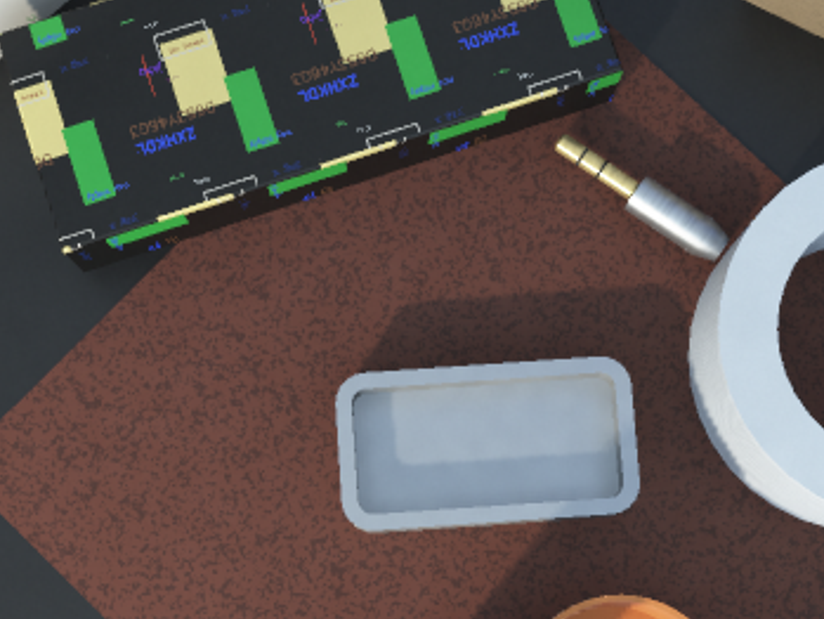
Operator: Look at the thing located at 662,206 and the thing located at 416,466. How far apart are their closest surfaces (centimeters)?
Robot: 4.4 cm
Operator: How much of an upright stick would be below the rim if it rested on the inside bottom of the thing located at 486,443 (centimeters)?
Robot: 1.0 cm
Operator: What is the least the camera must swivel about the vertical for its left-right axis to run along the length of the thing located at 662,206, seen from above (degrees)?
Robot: 35°
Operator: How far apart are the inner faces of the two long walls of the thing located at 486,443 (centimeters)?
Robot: 3.9 cm
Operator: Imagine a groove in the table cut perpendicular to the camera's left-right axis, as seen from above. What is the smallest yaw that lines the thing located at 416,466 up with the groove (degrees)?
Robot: 88°
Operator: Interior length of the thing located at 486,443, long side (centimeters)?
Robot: 8.2 cm
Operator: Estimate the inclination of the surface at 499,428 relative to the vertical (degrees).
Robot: 90°
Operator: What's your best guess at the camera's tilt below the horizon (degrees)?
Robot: 78°
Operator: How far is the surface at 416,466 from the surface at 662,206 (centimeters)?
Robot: 11.3 cm
